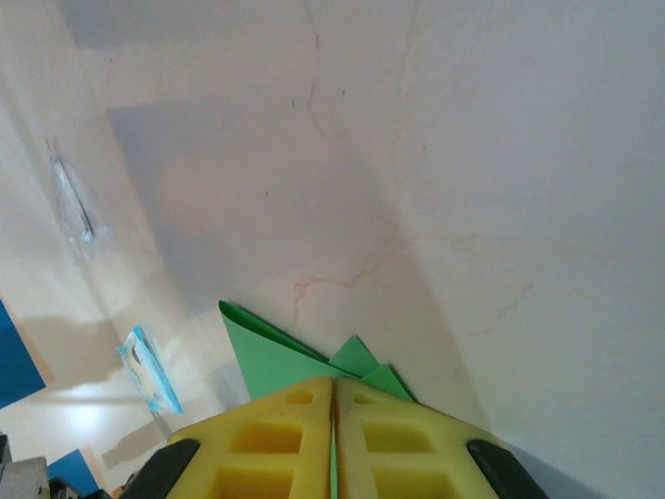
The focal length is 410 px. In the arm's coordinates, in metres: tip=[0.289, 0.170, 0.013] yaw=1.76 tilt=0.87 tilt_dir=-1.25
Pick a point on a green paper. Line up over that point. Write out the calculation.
Green paper: pixel (354, 359)
Where the gripper would land: (349, 386)
Gap right in the image: about 0.002 m
Gap up in the image: about 0.011 m
Image right, in the arm's axes = (cos(yaw), sin(yaw)) = (cos(1.76), sin(1.76)) = (-0.188, 0.982)
Image up, in the arm's axes = (-sin(yaw), cos(yaw)) = (-0.982, -0.188)
Move = gap right * image right + gap up * image up = 0.002 * (-0.188, 0.982) + 0.011 * (-0.982, -0.188) = (-0.011, 0.000) m
Target = tip + move = (0.289, 0.170) + (-0.011, 0.000) = (0.278, 0.170) m
Distance to move = sqrt((-0.011)^2 + 0.000^2) = 0.011 m
Lined up already (within 0.02 m)? 0.011 < 0.02, so yes
